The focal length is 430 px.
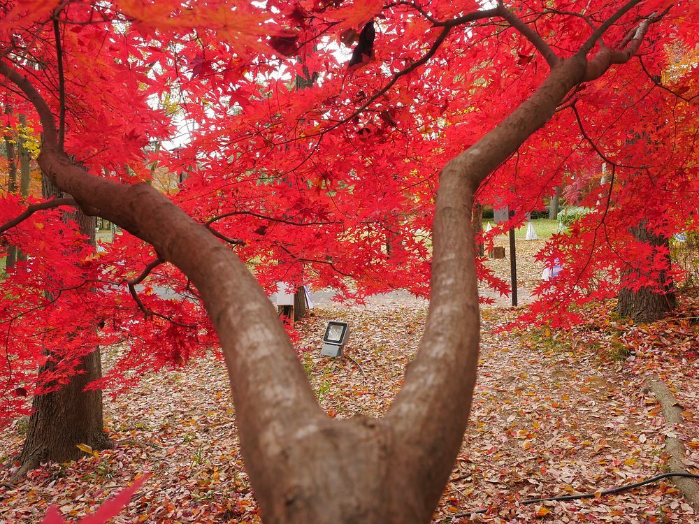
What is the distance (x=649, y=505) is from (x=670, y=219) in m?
2.83

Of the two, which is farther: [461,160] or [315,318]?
[315,318]

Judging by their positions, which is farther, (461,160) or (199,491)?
(199,491)

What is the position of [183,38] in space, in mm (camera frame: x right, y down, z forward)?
(-1167, -1570, 3002)

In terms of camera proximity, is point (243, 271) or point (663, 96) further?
point (663, 96)

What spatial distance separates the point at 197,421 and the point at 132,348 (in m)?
2.30

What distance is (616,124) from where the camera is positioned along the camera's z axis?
387 centimetres

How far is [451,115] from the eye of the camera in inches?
161

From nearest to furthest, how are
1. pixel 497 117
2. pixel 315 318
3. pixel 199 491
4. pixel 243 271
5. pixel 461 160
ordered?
pixel 243 271 → pixel 461 160 → pixel 497 117 → pixel 199 491 → pixel 315 318

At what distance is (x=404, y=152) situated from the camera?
3.66m

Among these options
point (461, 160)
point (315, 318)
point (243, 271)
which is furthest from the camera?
point (315, 318)

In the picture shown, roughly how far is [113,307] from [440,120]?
4.05 metres

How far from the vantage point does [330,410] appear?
231 inches

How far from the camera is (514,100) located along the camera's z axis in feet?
11.9

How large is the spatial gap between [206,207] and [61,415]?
12.2 feet

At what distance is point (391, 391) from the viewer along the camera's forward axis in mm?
6320

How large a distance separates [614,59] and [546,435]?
149 inches

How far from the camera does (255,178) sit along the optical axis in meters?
3.25

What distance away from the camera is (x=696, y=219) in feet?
16.6

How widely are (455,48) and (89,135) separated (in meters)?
2.84

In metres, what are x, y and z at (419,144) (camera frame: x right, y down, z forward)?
(0.60, -1.02, 3.69)

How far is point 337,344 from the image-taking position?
25.5 feet

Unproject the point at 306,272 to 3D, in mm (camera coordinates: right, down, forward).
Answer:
(-704, 177, 6996)
